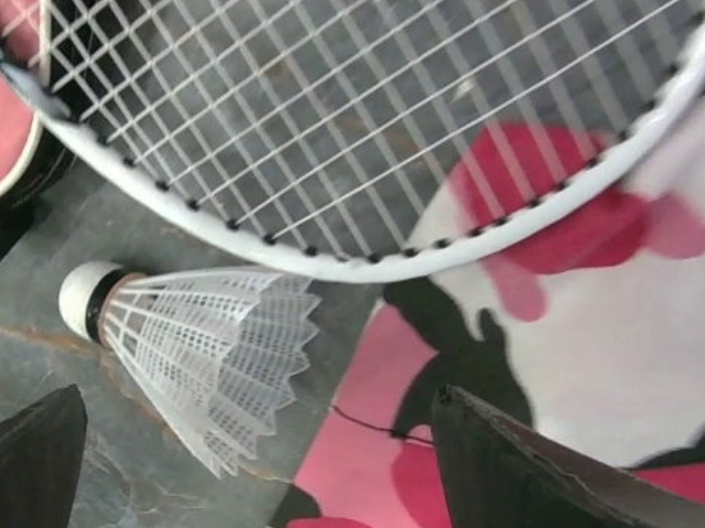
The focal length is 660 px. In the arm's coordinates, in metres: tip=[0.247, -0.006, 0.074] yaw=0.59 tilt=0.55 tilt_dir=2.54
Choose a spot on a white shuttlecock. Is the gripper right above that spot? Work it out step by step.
White shuttlecock: at (206, 330)
Going straight down, the gripper lands at: (295, 321)
Offset right in the picture ≈ -0.020 m
Offset up in the picture ≈ 0.005 m
Picture right, in the arm's axes = (cos(yaw), sin(yaw)) = (cos(0.59), sin(0.59)) = (0.831, 0.556)
Picture up, in the arm's axes = (-sin(yaw), cos(yaw)) = (-0.556, 0.831)
Move = offset right · picture right + offset up · picture up = -0.020 · (0.831, 0.556) + 0.005 · (-0.556, 0.831) = (-0.019, -0.007) m
Target = tip + move = (0.247, -0.006) + (-0.019, -0.007) = (0.228, -0.013) m
Distance to move = √((-0.019)² + (-0.007)²) = 0.02025 m
Lined up (within 0.02 m)? 0.02025 ≥ 0.02, so no
